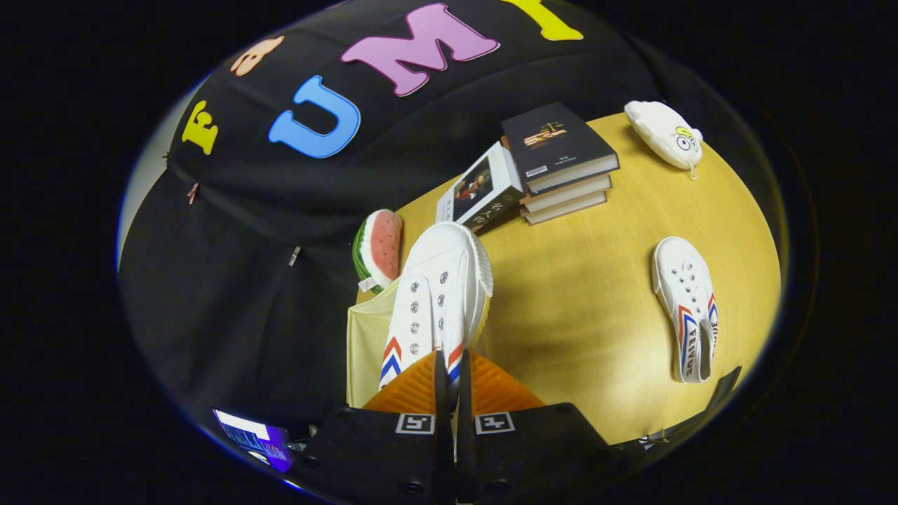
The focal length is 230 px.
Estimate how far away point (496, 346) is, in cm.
37.8
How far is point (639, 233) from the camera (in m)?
0.29
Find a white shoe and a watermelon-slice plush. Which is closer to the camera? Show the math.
White shoe: pixel (457, 320), depth ≈ 13.3 cm
Watermelon-slice plush: pixel (375, 244), depth ≈ 59.6 cm
Depths: 13.3 < 59.6
Closer: white shoe
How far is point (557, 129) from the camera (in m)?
0.34
